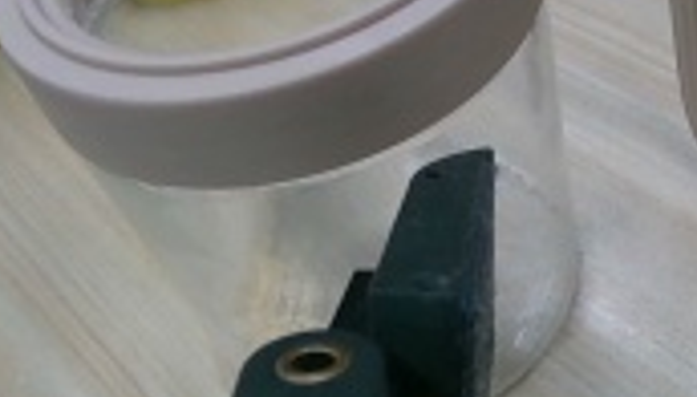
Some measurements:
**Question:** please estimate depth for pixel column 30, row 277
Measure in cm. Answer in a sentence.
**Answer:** Pixel column 30, row 277 has a depth from the camera of 23.1 cm.

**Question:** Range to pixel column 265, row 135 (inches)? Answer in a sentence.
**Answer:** Pixel column 265, row 135 lies at roughly 4.4 in from the camera.

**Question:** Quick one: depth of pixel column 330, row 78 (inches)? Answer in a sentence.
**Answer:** The estimated depth of pixel column 330, row 78 from the camera is 4.2 in.

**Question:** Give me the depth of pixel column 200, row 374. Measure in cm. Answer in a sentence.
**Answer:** In camera coordinates, pixel column 200, row 374 has a depth of 19.9 cm.

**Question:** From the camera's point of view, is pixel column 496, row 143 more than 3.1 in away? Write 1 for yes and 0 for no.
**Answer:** 1

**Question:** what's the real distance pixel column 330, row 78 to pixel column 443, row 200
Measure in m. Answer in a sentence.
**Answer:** Going straight from pixel column 330, row 78 to pixel column 443, row 200 covers 0.020 m.

